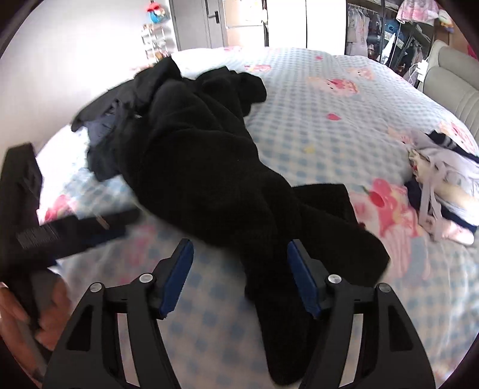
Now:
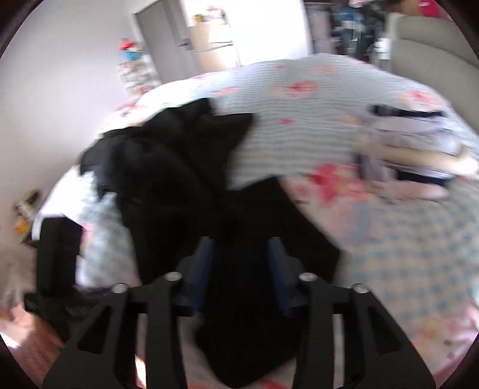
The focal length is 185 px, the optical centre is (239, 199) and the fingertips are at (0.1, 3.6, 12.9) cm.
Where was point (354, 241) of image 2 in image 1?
[408, 281]
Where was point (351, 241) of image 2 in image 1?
[406, 281]
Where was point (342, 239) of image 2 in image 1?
[401, 278]
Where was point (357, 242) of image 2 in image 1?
[411, 283]
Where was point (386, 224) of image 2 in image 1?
[433, 266]
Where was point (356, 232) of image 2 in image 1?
[410, 271]
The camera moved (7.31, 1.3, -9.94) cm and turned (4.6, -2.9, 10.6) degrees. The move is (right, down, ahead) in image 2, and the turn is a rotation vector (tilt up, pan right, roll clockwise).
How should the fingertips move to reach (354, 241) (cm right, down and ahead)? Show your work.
Same point in image 1: (408, 281)
Lens distortion: too large to triangulate
Depth ≈ 22.3 cm
Right of the camera ≈ 16.5 cm
Down from the camera ≈ 6.1 cm
Offset = (right, down, depth) − fingertips = (16.5, 6.1, 22.3) − (0.1, 3.6, 12.9) = (16.4, 2.5, 9.4) cm
Between the fingers? no
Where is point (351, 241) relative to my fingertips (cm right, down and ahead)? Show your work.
Same point in image 1: (406, 281)
Lens distortion: too large to triangulate
Depth ≈ 22.5 cm
Right of the camera ≈ 16.0 cm
Down from the camera ≈ 6.1 cm
Offset = (right, down, depth) − fingertips = (16.0, 6.1, 22.5) − (0.1, 3.6, 12.9) = (15.9, 2.5, 9.6) cm
Between the fingers? no
